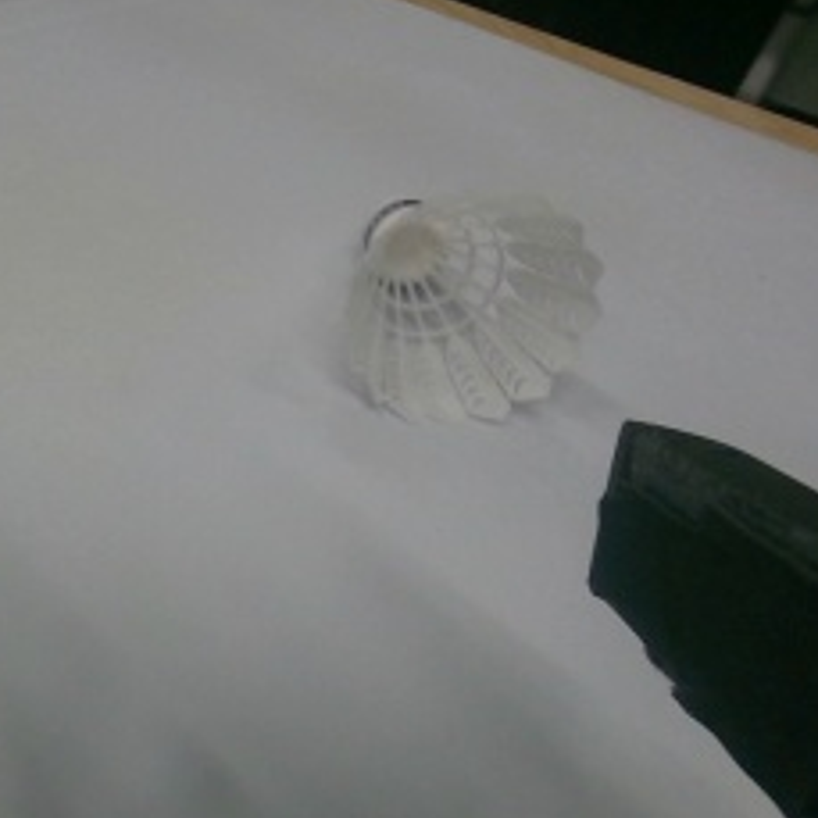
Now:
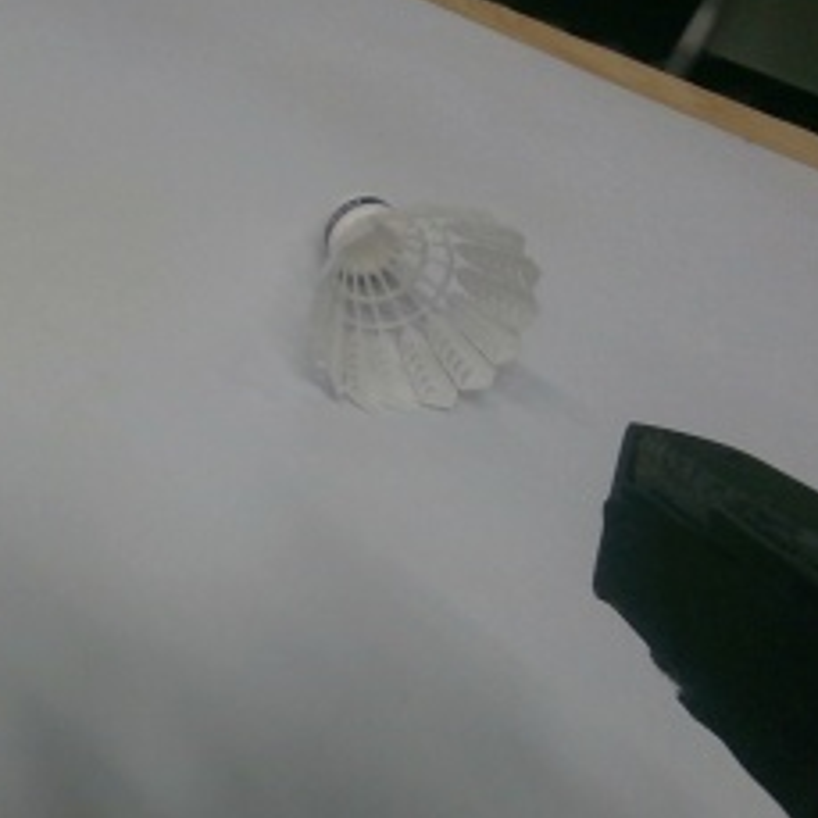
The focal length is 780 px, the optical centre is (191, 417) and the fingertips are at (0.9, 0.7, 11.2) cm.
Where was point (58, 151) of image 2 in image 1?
[90, 161]
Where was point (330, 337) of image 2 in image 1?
[368, 341]
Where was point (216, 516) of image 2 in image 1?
[236, 525]
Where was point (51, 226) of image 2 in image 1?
[78, 233]
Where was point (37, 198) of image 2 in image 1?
[65, 205]
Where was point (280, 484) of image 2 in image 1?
[309, 494]
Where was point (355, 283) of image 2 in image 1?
[397, 291]
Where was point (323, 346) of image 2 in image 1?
[360, 349]
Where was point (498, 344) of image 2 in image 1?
[554, 351]
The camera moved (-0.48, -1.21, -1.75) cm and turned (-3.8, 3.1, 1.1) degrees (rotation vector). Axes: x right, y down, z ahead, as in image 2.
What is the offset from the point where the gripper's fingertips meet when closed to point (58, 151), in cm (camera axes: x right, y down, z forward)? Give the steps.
Same point in image 1: (90, 161)
Lens distortion: small
Corrected for the turn = (90, 161) rotated by (3.8, -3.1, -1.1) degrees = (38, 102)
Parallax in y = 102 - 151 = -49 px
Pixels from centre = 102 - 417 = -315 px
Depth = (focal length * move down - pixels from centre * move ahead) / parallax = (780 * (-1.21) - (-315) * (-1.75)) / (-49) = (-943.8 - 551.25) / (-49) = -1495.05 / (-49) = 30.5 cm
Right of the camera = (x - centre x) * depth / focal length = (58 - 191) * 30.5 / 780 = -5.2 cm
Down from the camera = (y - centre y) * depth / focal length = (151 - 417) * 30.5 / 780 = -10.4 cm
From the fingertips = (right, down, depth) - fingertips = (-5.2, -10.4, 30.5) - (0.9, 0.7, 11.2) = (-6.1, -11.1, 19.3) cm
If I closed now, would that point be between the fingertips? no
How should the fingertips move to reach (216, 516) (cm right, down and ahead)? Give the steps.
Same point in image 1: (236, 525)
Lens distortion: small
Corrected for the turn = (236, 525) rotated by (3.8, -3.1, -1.1) degrees = (195, 472)
Parallax in y = 472 - 516 = -44 px
Pixels from centre = 472 - 417 = 55 px
Depth = (focal length * move down - pixels from centre * move ahead) / parallax = (780 * (-1.21) - 55 * (-1.75)) / (-44) = (-943.8 - (-96.25)) / (-44) = -847.55 / (-44) = 19.3 cm
Right of the camera = (x - centre x) * depth / focal length = (216 - 191) * 19.3 / 780 = 0.6 cm
Down from the camera = (y - centre y) * depth / focal length = (516 - 417) * 19.3 / 780 = 2.4 cm
From the fingertips = (right, down, depth) - fingertips = (0.6, 2.4, 19.3) - (0.9, 0.7, 11.2) = (-0.3, 1.7, 8.1) cm
If I closed now, would that point be between the fingertips? no
